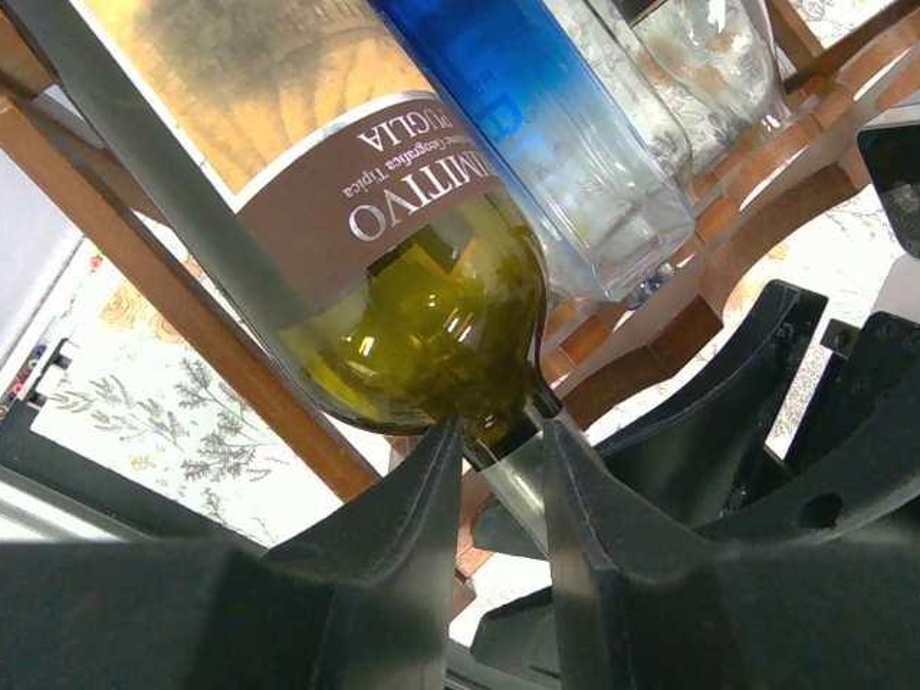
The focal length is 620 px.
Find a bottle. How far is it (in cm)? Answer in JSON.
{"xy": [262, 107], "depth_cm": 12.4}
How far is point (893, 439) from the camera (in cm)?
12.0
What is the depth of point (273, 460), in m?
0.43
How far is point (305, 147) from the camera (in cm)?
12.4
